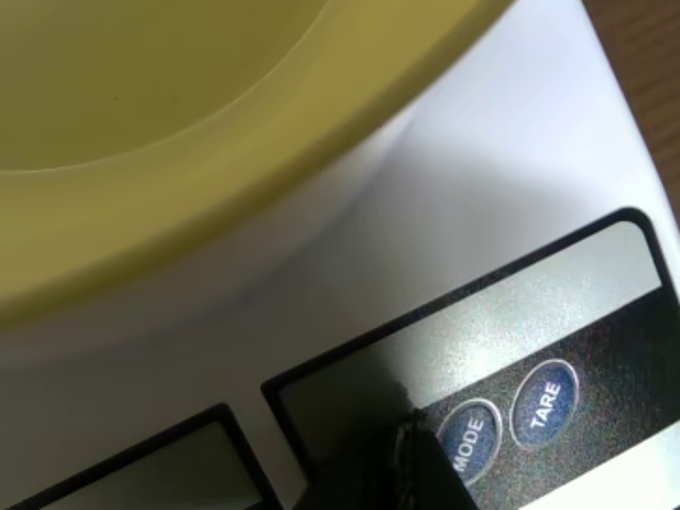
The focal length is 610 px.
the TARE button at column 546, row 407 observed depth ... 9.8 centimeters
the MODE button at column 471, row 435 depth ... 9.7 centimeters
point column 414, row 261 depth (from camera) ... 9.4 centimeters
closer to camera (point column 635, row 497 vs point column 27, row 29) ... point column 27, row 29
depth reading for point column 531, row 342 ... 9.6 centimeters
